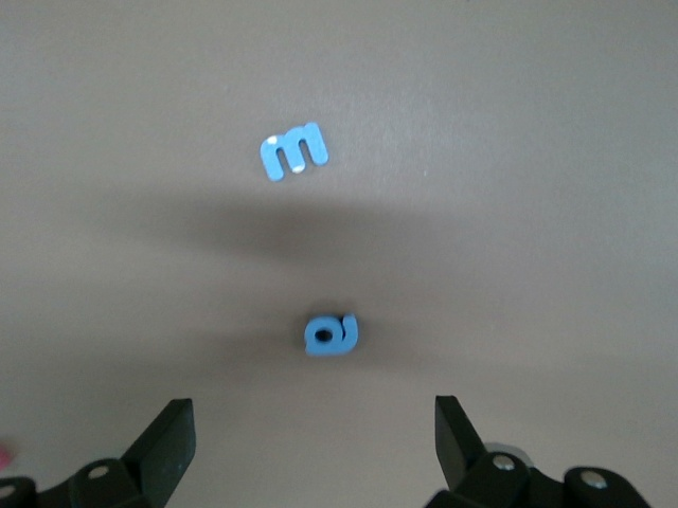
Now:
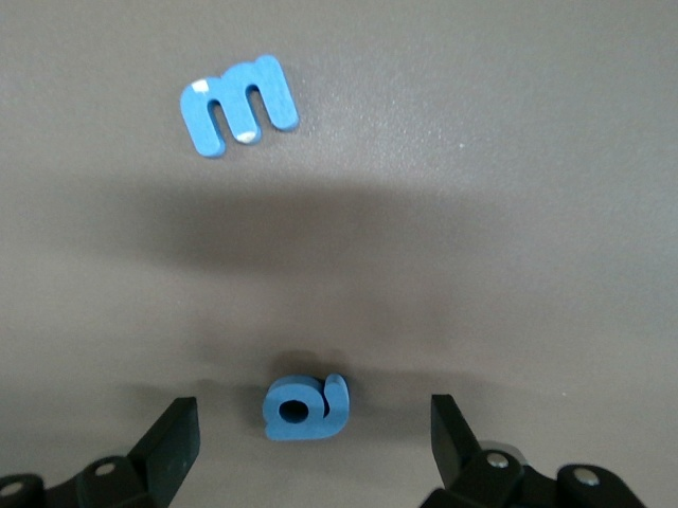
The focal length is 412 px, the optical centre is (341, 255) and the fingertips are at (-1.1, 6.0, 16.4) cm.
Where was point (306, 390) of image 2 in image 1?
[331, 323]
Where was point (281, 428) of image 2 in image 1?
[315, 347]
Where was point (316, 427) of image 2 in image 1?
[337, 346]
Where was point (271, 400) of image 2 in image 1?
[309, 329]
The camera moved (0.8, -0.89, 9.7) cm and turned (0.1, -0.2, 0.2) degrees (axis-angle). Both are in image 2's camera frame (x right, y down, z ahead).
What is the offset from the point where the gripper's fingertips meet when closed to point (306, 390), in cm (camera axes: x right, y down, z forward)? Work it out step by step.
Match in image 1: (331, 323)
Lens distortion: small
Corrected for the turn = (331, 323) rotated by (-0.1, 0.2, -0.2) degrees = (333, 324)
Parallax in y = 324 - 390 = -66 px
Pixels from centre = 324 - 255 = 69 px
Depth = (focal length * move down - pixels from centre * move ahead) / parallax = (412 * (-0.89) - 69 * 9.7) / (-66) = (-366.68 - 669.3) / (-66) = -1035.98 / (-66) = 15.7 cm
Right of the camera = (x - centre x) * depth / focal length = (306 - 341) * 15.7 / 412 = -1.3 cm
Down from the camera = (y - centre y) * depth / focal length = (390 - 255) * 15.7 / 412 = 5.1 cm
From the fingertips = (right, down, depth) - fingertips = (-1.3, 5.1, 15.7) - (-1.1, 6.0, 16.4) = (-0.2, -0.9, -0.7) cm
Between the fingers? yes
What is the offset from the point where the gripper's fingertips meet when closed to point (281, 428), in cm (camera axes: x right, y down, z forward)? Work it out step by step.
Match in image 1: (315, 347)
Lens distortion: small
Corrected for the turn = (315, 347) rotated by (-0.1, 0.2, -0.2) degrees = (317, 348)
Parallax in y = 348 - 428 = -80 px
Pixels from centre = 348 - 255 = 93 px
Depth = (focal length * move down - pixels from centre * move ahead) / parallax = (412 * (-0.89) - 93 * 9.7) / (-80) = (-366.68 - 902.1) / (-80) = -1268.78 / (-80) = 15.9 cm
Right of the camera = (x - centre x) * depth / focal length = (281 - 341) * 15.9 / 412 = -2.3 cm
Down from the camera = (y - centre y) * depth / focal length = (428 - 255) * 15.9 / 412 = 6.7 cm
From the fingertips = (right, down, depth) - fingertips = (-2.3, 6.7, 15.9) - (-1.1, 6.0, 16.4) = (-1.2, 0.7, -0.5) cm
Between the fingers? yes
